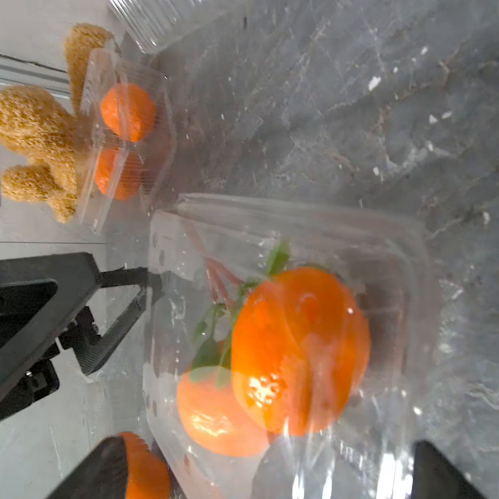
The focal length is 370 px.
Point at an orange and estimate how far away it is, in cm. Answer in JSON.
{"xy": [125, 100], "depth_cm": 37.7}
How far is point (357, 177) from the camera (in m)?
0.181
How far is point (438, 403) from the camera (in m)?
0.146
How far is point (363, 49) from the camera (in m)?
0.179
